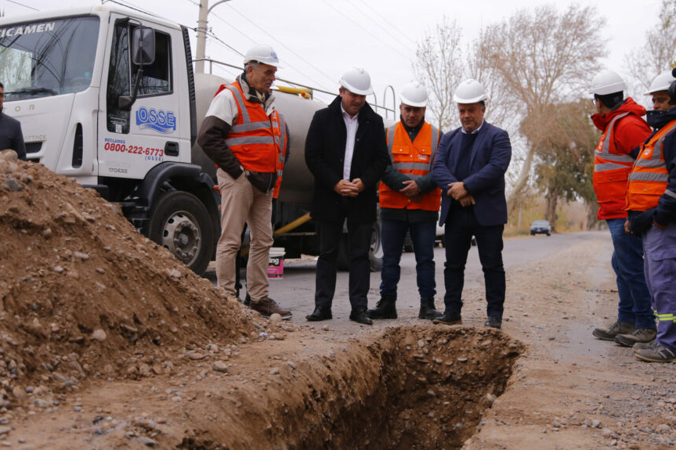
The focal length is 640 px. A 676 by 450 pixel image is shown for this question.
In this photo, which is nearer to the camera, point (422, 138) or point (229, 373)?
point (229, 373)

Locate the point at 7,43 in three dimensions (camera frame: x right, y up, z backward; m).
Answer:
(-3.61, 1.99, -7.05)

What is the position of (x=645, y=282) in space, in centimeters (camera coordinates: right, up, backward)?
(257, -48, -528)

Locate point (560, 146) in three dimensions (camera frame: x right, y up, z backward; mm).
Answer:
(14686, 5172, -41666)

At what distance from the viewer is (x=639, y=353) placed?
15.3ft

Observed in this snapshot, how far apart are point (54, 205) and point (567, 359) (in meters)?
3.69

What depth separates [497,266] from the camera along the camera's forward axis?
557cm

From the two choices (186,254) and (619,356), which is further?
(186,254)

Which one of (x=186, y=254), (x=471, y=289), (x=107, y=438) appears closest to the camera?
(x=107, y=438)

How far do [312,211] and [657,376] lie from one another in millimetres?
3087

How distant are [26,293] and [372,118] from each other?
3403 millimetres

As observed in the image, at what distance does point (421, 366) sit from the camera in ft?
16.6

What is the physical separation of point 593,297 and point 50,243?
735cm

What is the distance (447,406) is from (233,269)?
208cm

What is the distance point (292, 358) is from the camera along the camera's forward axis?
396cm

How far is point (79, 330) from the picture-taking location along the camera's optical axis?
3.39 m

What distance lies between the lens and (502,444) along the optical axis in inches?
121

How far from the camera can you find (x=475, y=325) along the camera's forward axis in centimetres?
547

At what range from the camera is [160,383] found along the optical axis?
3.31 m

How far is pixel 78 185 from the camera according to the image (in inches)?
185

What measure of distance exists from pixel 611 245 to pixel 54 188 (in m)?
24.6

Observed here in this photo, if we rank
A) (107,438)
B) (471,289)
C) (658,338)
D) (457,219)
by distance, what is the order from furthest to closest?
(471,289), (457,219), (658,338), (107,438)

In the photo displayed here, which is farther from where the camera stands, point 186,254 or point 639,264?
point 186,254
